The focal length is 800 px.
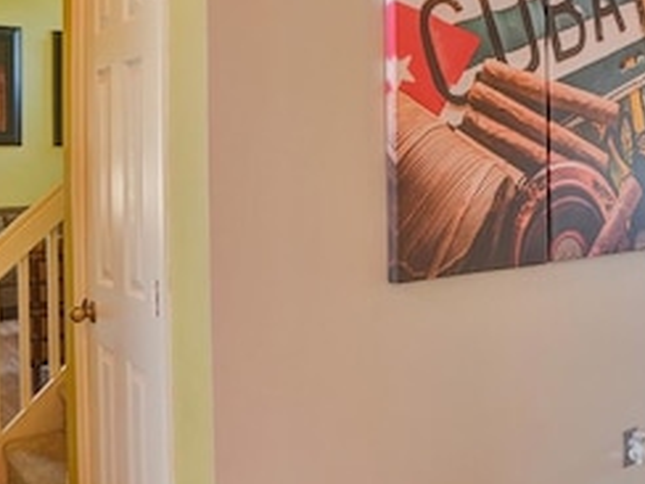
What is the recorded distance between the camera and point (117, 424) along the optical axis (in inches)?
91.6

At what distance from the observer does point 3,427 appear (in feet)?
12.2

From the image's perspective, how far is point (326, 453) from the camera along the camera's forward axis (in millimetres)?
1944

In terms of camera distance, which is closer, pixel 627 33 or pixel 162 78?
pixel 162 78

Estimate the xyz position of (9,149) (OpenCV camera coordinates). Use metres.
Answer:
(-2.91, -0.90, 7.71)

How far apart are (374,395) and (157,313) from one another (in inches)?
22.3

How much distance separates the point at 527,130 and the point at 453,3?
429 mm

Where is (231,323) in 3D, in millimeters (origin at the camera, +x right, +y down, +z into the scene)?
(-191, 171, 1774)

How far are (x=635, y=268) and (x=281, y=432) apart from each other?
1.39 metres

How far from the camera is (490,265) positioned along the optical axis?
216 cm

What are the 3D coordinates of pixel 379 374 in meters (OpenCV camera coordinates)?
(0.15, 0.32, 2.01)

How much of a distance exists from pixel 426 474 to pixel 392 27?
115 centimetres

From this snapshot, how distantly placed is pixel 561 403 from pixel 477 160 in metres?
0.83

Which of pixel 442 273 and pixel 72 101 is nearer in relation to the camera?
pixel 442 273

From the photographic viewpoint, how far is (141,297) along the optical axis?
210cm

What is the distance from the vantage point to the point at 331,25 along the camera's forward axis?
6.08 feet

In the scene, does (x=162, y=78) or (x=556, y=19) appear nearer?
(x=162, y=78)

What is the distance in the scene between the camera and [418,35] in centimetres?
196

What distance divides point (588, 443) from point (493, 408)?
0.46 metres

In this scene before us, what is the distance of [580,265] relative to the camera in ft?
7.93

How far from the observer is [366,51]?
1914 millimetres
